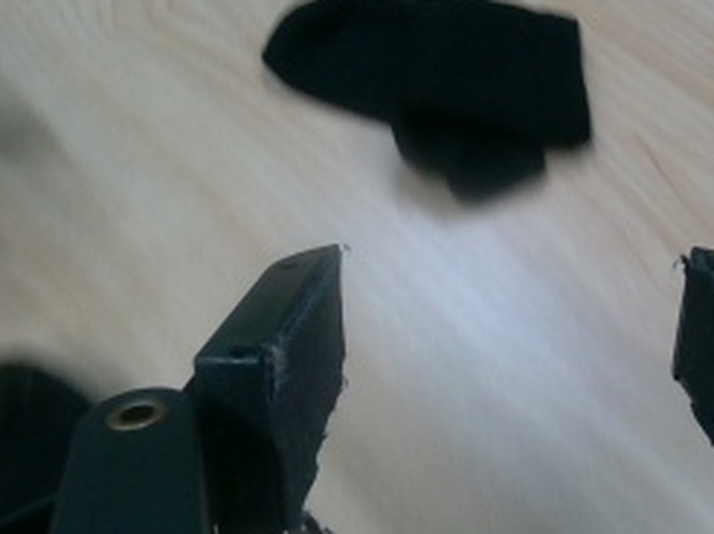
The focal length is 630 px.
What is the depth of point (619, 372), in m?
0.207
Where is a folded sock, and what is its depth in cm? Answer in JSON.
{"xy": [445, 68], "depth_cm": 23.6}
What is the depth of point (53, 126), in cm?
24.9
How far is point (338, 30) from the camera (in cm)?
26.9
